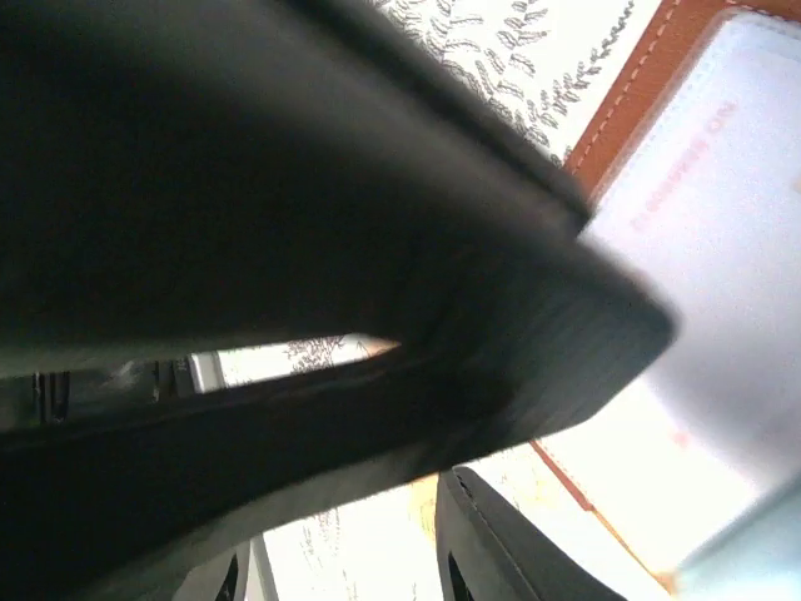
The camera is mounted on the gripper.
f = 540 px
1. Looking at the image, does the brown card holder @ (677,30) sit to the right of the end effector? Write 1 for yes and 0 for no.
1
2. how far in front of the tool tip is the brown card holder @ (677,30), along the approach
Approx. 6.1 centimetres.
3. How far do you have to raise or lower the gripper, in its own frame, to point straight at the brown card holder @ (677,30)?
7.6 centimetres up.
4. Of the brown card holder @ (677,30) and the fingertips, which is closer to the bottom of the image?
The fingertips.
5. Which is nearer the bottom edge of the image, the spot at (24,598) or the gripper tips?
The spot at (24,598).
